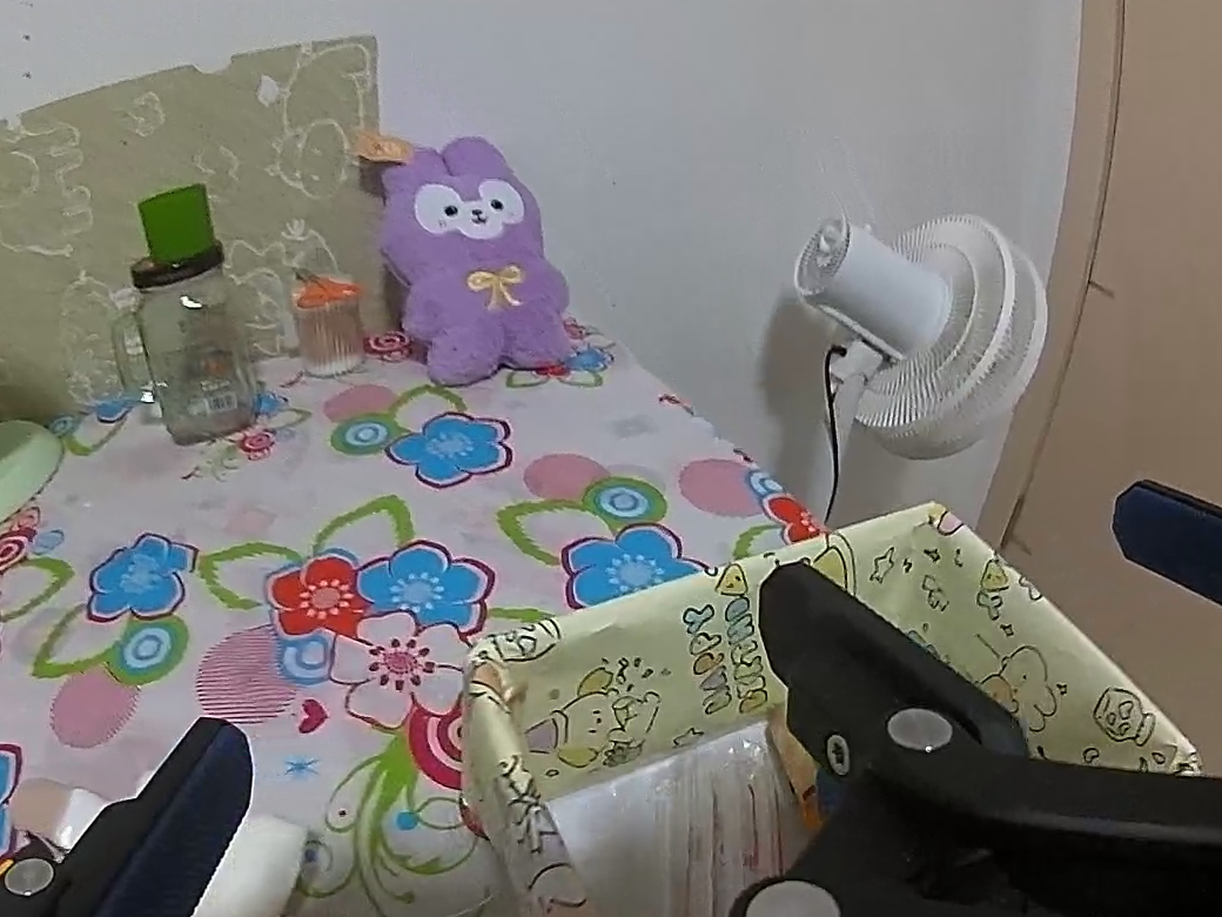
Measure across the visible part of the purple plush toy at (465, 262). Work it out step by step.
True size ≈ 11.8 cm
Edges: (403, 281), (542, 240)
Size in the image = sqrt((542 - 403)^2 + (281 - 240)^2) = 145 px
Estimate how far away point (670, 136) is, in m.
0.655
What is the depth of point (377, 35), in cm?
50.7
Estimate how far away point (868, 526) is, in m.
0.245
